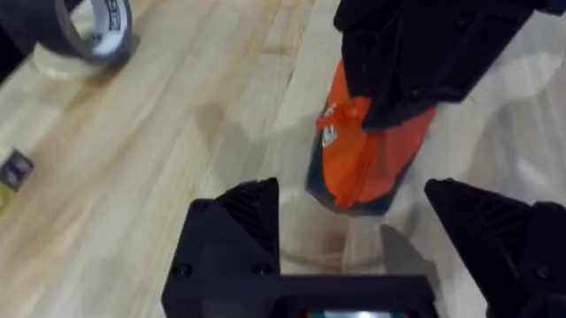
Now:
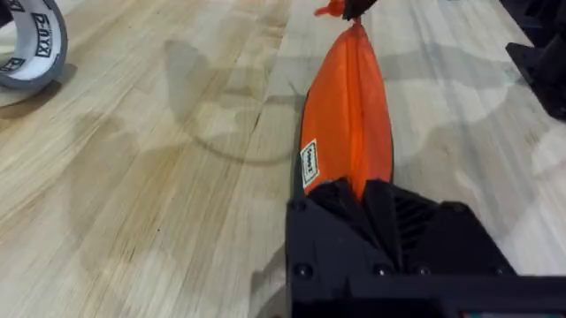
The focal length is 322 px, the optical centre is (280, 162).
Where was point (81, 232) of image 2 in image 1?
[156, 172]
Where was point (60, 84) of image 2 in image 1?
[129, 53]
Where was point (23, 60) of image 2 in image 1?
[100, 34]
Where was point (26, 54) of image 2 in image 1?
[102, 28]
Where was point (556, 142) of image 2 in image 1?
out of view
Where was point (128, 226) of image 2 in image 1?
[189, 168]
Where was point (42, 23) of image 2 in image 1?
[111, 2]
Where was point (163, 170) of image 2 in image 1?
[212, 124]
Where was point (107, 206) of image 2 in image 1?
[173, 153]
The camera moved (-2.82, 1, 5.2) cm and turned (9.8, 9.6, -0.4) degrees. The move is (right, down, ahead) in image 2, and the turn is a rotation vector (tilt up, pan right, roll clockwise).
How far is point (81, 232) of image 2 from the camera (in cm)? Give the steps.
Match in image 1: (156, 172)
Lens distortion: small
Corrected for the turn = (156, 172) rotated by (-9.8, -9.6, 0.4) degrees = (85, 230)
Parallax in x = 85 - 81 = 4 px, too small to triangulate
Depth ≈ 22.9 cm
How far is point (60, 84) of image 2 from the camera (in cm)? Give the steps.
Match in image 1: (129, 53)
Lens distortion: small
Corrected for the turn = (129, 53) rotated by (-9.8, -9.6, 0.4) degrees = (66, 103)
Parallax in y = 103 - 84 = 19 px
Pixels from centre = 103 - 162 = -59 px
Depth = (focal length · move down - pixels from centre · move ahead) / parallax = (322 · 1 - (-59) · 5.2) / 19 = (322 - (-306.8)) / 19 = 628.8 / 19 = 33.1 cm
